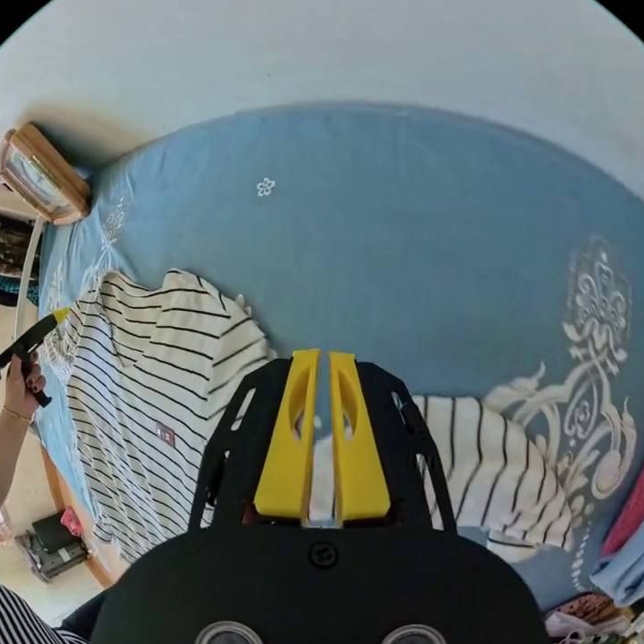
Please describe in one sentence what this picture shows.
A gripper with yellow jaws is positioned above a blue bedspread with white decorative designs, on which striped clothing is spread out, while a person's hand holds another yellow-tipped tool at the left.
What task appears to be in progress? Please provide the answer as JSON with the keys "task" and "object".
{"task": "handling or folding clothing on a bed", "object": "striped garment"}
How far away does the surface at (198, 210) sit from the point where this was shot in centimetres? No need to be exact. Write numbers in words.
Thirty centimetres.
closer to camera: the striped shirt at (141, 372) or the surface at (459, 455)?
The surface at (459, 455).
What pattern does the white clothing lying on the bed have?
Thin dark stripes
